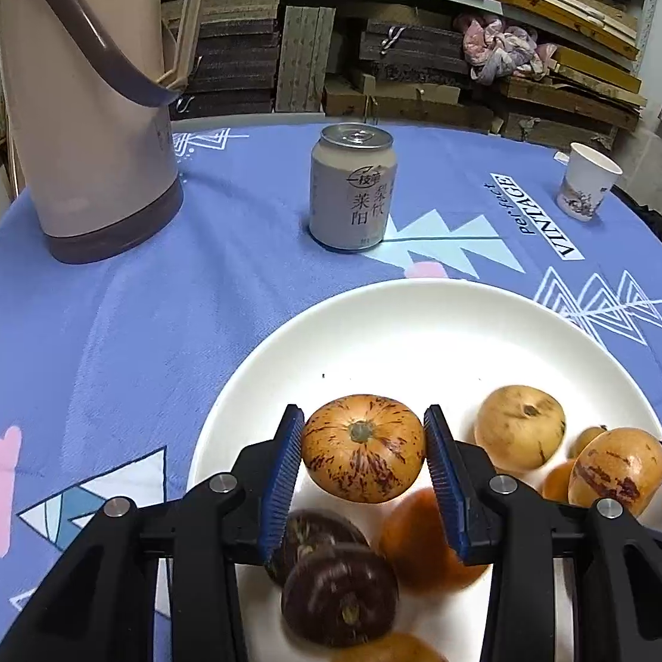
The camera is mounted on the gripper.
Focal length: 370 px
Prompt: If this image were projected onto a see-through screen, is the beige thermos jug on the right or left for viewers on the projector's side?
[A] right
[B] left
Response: [B]

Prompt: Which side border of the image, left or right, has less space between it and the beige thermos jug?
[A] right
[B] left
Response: [B]

